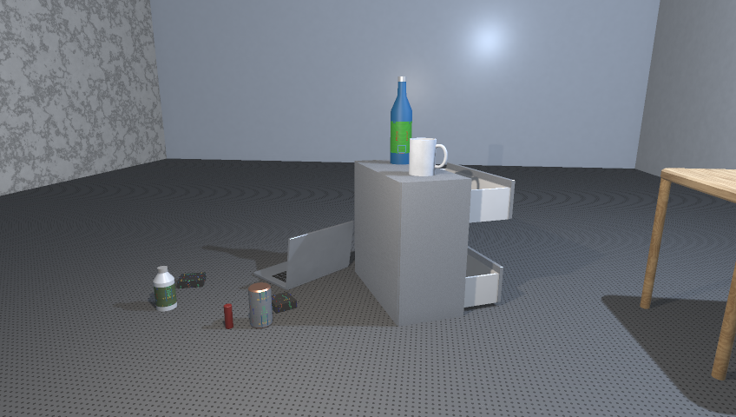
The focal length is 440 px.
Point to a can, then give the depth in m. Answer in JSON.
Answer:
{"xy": [260, 305], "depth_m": 1.286}

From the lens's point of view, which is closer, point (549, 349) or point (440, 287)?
point (549, 349)

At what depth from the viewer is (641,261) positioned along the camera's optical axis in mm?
1868

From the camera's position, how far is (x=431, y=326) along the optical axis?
4.342 feet

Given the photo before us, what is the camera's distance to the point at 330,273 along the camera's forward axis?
1.715m

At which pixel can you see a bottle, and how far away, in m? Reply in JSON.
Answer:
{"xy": [400, 126], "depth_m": 1.526}

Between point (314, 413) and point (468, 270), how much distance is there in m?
0.830

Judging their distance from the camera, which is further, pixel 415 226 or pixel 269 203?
pixel 269 203

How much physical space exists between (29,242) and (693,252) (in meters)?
3.072

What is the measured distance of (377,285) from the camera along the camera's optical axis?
148.3cm

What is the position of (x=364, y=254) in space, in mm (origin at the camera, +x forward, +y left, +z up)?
(1605, 14, -167)

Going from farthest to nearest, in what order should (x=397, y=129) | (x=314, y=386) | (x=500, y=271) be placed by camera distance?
(x=397, y=129), (x=500, y=271), (x=314, y=386)

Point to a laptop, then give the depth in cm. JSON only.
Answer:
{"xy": [312, 256], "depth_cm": 160.7}

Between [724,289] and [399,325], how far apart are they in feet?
4.019

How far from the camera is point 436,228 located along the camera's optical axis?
1.282m

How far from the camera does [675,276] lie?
1703mm

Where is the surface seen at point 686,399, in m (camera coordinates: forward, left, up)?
(1.004, -0.730, -0.436)

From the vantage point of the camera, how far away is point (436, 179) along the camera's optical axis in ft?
4.166

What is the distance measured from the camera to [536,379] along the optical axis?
1074 millimetres

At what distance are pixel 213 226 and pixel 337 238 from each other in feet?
3.228
